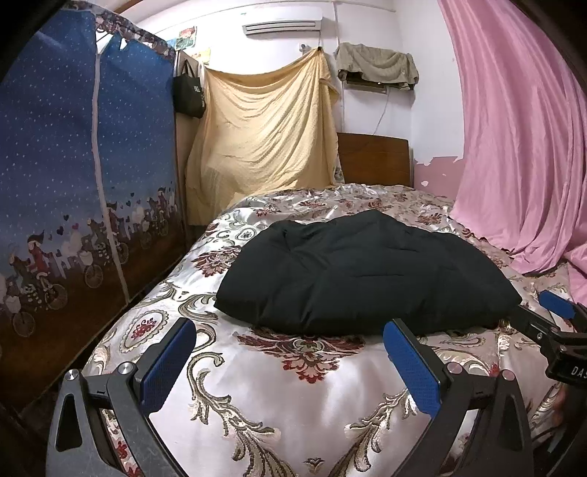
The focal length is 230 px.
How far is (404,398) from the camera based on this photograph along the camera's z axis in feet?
0.44

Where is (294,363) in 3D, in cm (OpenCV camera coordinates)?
(0.3, 9.9, 19.0)

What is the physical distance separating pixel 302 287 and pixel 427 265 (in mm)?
194

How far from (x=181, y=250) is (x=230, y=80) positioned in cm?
150.1

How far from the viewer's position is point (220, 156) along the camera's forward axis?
4.638ft

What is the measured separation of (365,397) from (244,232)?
1.971ft

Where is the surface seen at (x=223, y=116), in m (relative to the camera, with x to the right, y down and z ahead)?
(-0.532, -1.098, 1.495)

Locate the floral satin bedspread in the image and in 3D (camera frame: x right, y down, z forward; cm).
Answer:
(294, 385), at (0.3, 10.5, 16.0)

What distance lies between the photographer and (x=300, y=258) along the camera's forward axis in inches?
14.15

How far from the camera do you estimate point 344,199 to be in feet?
4.46

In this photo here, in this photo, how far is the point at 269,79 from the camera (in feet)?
5.05

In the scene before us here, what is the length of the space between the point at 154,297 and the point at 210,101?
1.77 m

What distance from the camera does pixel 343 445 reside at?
0.11 m

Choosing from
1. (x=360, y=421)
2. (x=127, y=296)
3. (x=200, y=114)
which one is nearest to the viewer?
(x=360, y=421)

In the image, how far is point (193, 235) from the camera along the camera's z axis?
62.00 inches

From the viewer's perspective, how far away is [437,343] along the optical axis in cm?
25.1

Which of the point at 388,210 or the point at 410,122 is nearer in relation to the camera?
the point at 388,210

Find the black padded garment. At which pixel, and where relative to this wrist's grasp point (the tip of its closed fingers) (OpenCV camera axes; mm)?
(363, 275), offset (100, -6, 164)
